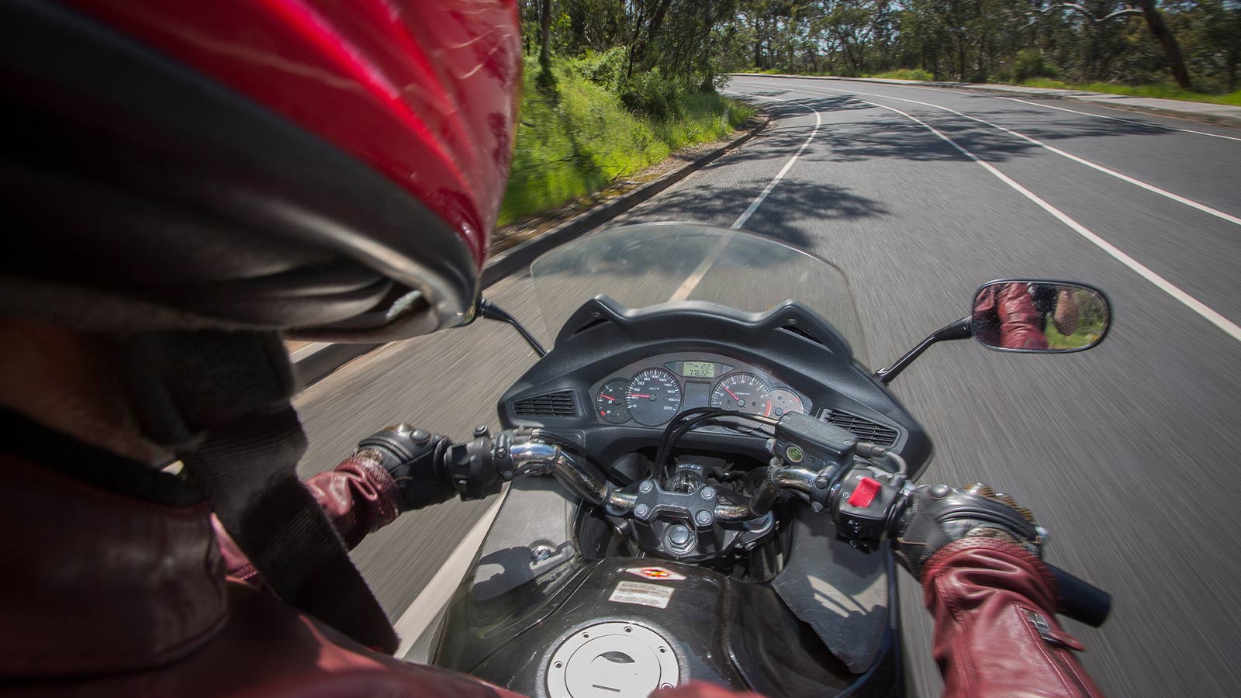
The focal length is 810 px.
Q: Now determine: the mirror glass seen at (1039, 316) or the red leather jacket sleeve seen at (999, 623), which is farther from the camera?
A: The mirror glass.
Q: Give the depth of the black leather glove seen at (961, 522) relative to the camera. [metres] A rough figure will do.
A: About 0.72 m.
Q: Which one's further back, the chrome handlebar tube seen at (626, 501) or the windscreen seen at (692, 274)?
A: The windscreen.
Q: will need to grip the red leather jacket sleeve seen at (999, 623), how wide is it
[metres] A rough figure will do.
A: About 0.15 m.
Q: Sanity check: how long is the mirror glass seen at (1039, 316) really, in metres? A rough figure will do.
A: About 0.17 m.
